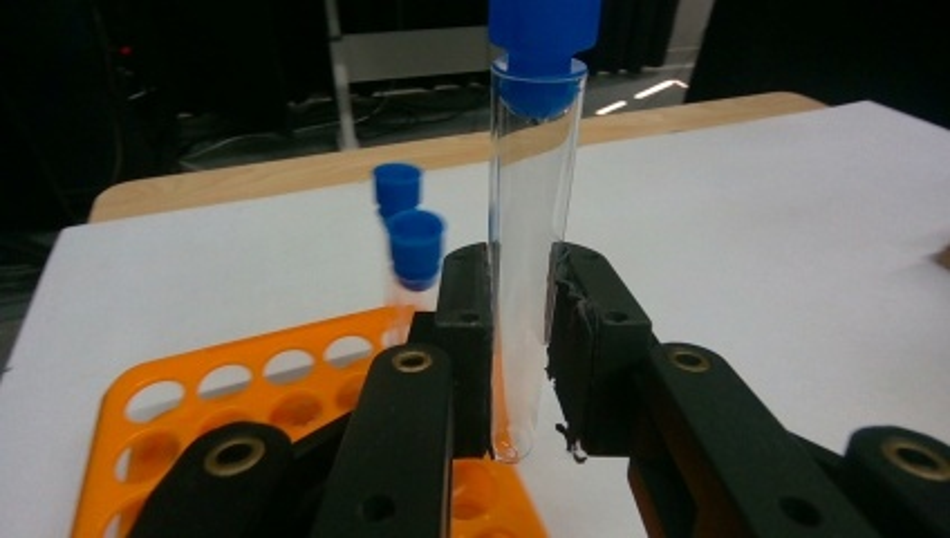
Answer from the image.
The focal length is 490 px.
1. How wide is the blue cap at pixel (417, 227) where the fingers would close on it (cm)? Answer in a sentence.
That'd be about 1.3 cm.
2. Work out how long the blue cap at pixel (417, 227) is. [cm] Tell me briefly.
2.3 cm end to end.
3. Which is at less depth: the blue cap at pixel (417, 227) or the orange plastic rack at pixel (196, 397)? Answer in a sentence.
That's the blue cap.
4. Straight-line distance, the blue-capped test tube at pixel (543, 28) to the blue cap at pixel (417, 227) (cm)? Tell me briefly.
Best guess: 8.3 cm.
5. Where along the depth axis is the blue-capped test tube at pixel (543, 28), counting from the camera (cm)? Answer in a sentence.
It's 5.9 cm away.
